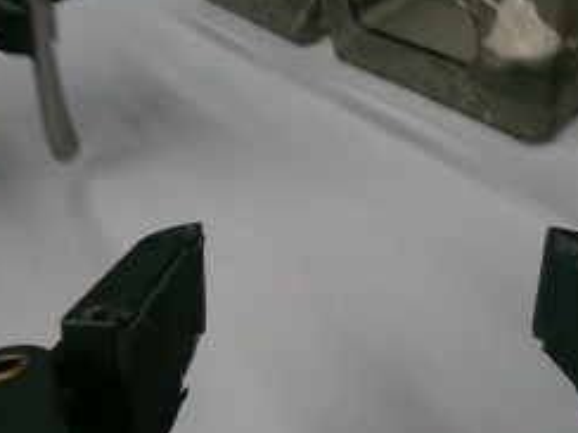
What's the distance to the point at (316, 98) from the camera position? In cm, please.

30.0 cm

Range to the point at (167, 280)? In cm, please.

7.9 cm

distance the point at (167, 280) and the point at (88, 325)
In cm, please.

1.5 cm

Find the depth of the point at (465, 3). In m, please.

0.208 m

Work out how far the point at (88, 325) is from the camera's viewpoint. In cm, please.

6.6 cm

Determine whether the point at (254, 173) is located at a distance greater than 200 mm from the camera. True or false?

true

